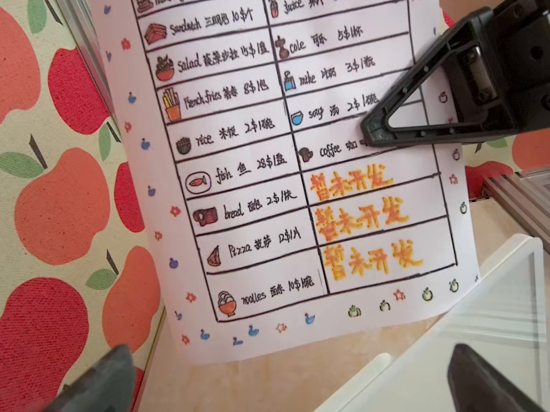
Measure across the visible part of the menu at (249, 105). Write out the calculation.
True size ≈ 15.9 cm
Opposite edges: (123, 134), (404, 72)
Size in pixels = √((404 − 123)² + (134 − 72)²) = 288 px
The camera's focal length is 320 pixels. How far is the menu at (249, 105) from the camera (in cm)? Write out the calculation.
Distance from the camera = focal length × true size / size in pixels = 320 × 15.9 / 288 = 17.7 cm
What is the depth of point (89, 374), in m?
0.080
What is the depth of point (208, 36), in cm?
17.1
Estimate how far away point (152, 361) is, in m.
0.547
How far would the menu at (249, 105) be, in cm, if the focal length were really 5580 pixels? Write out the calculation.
Distance from the camera = focal length × true size / size in pixels = 5580 × 15.9 / 288 = 308.1 cm
